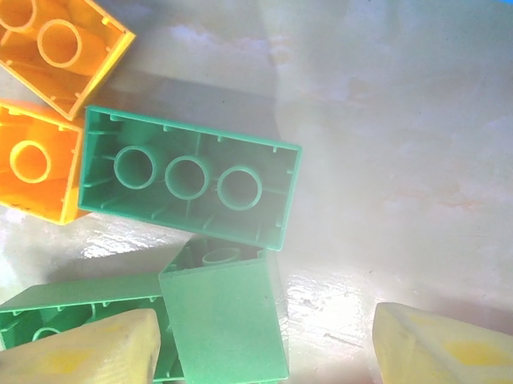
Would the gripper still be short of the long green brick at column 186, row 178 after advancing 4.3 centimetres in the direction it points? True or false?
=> false
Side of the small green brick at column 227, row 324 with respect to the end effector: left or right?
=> Looks like left.
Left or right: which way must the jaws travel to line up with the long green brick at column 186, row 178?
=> Going by the photo, left.
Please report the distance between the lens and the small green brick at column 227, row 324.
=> I'd say 9.9 centimetres.
